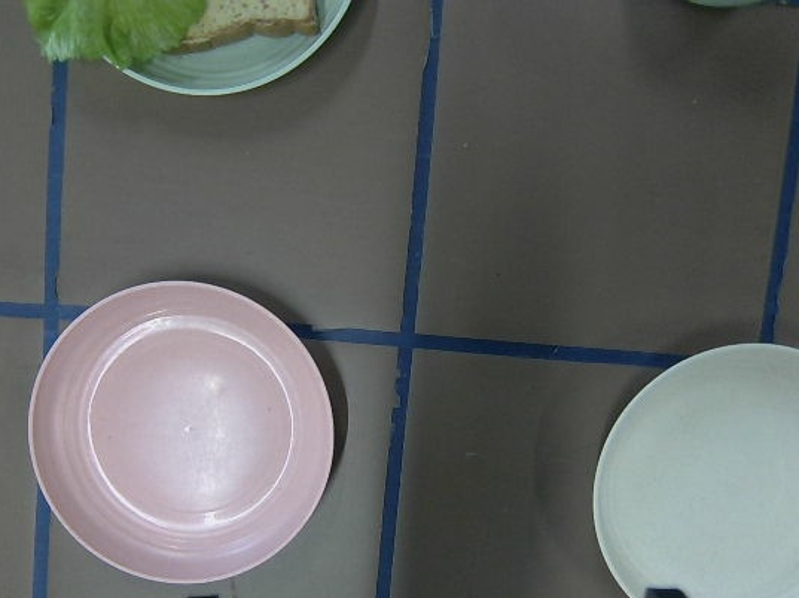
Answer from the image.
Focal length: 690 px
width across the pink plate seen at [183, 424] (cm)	20.2
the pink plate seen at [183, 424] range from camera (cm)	47.8
